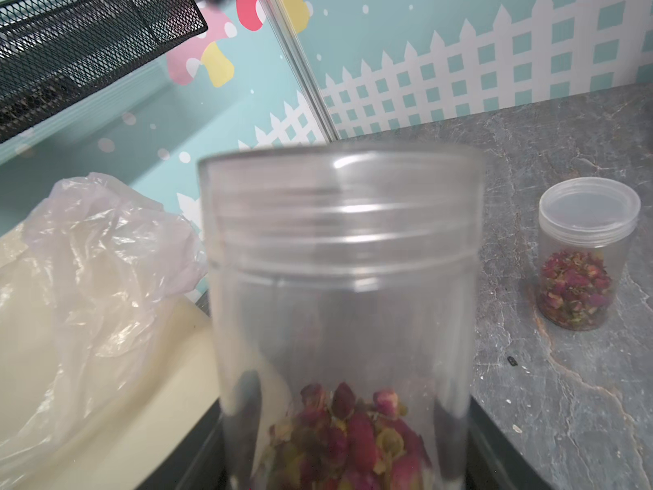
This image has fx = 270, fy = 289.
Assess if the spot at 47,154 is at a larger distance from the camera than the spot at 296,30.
No.
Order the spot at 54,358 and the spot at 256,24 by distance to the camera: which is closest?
That would be the spot at 54,358.
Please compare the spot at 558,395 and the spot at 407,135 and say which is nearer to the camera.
That's the spot at 558,395.
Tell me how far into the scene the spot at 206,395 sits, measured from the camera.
Estimated at 19.7 cm.
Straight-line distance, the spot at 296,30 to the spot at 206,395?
About 78.9 cm.
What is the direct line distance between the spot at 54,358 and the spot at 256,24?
Roughly 77.0 cm in a straight line.
